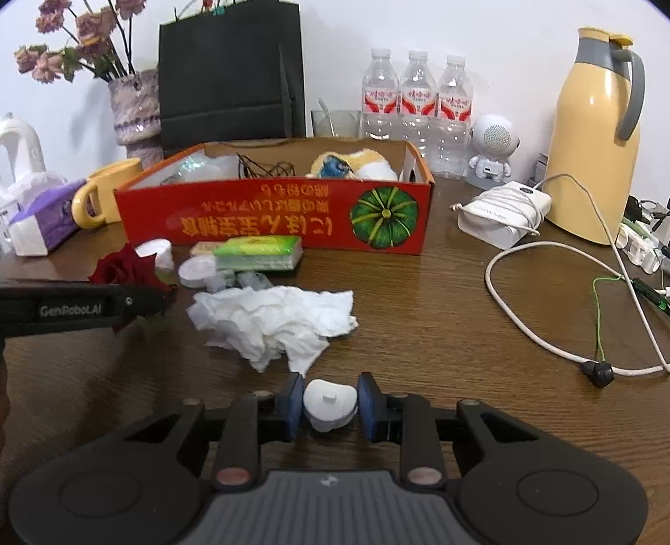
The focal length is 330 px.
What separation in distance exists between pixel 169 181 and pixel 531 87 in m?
0.623

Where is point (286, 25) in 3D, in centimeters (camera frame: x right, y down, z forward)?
(-7.5, -39.4, 40.4)

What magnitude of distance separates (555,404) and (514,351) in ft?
0.163

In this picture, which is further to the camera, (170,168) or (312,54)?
(312,54)

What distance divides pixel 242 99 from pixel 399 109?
258 mm

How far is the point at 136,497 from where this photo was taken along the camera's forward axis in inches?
1.56

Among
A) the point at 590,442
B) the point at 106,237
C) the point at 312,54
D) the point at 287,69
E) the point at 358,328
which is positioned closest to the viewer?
the point at 590,442

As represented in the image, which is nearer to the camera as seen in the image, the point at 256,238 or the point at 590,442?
the point at 590,442

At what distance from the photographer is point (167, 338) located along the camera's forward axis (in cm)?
20.6

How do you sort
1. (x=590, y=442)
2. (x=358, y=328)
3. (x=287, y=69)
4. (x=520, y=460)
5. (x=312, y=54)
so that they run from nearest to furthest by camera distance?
(x=520, y=460) < (x=590, y=442) < (x=358, y=328) < (x=287, y=69) < (x=312, y=54)

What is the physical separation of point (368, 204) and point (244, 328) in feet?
0.515

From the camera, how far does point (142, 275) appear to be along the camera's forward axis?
0.196m

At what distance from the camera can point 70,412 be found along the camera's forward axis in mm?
143

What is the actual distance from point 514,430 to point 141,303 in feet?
0.573

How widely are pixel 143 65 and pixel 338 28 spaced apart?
0.448 m

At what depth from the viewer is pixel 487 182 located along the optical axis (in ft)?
1.675

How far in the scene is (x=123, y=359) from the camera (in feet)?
0.611

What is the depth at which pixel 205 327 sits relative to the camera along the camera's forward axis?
174 mm

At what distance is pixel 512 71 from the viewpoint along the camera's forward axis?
0.441 meters

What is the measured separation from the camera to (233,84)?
45.6cm

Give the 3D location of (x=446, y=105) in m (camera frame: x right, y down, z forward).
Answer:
(0.181, -0.278, 0.467)

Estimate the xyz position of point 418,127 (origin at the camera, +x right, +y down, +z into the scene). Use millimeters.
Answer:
(140, -246, 499)
